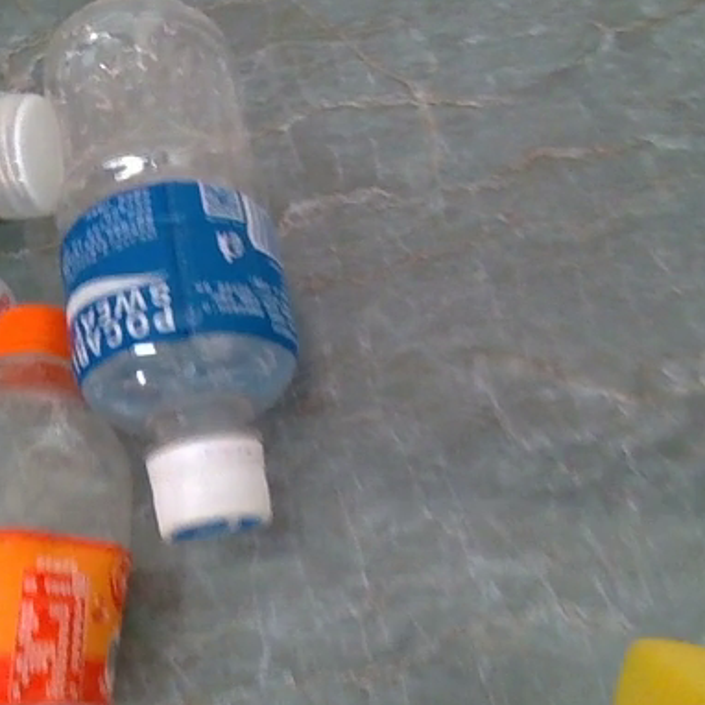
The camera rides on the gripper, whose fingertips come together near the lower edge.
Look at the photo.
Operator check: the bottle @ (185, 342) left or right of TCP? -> Left.
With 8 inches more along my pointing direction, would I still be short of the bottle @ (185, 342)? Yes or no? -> No.
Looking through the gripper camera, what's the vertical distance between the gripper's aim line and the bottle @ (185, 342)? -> Up by 0.3 inches.
